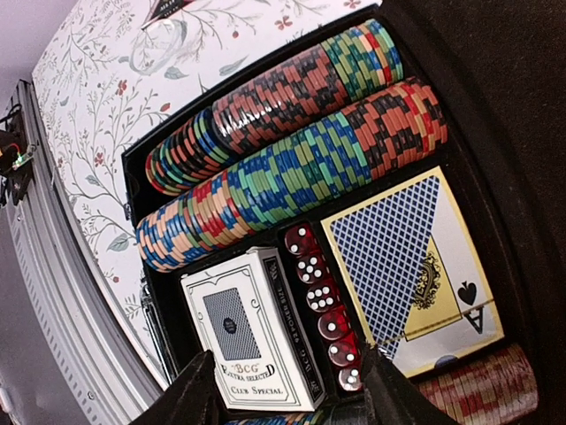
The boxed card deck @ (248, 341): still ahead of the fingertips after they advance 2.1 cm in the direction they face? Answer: yes
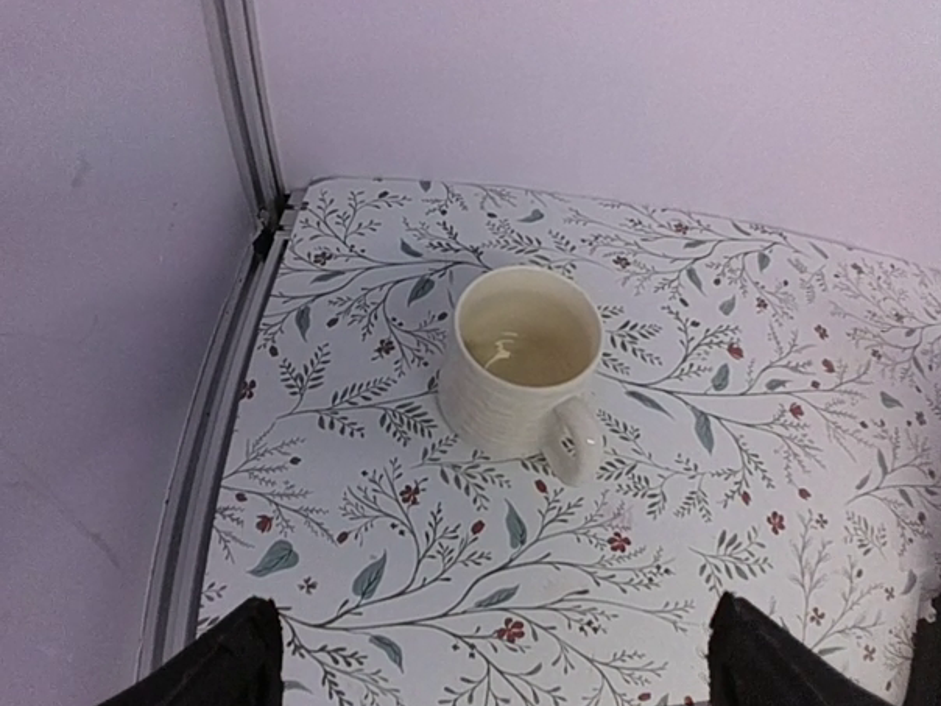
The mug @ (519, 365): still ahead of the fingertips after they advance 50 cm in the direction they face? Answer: no
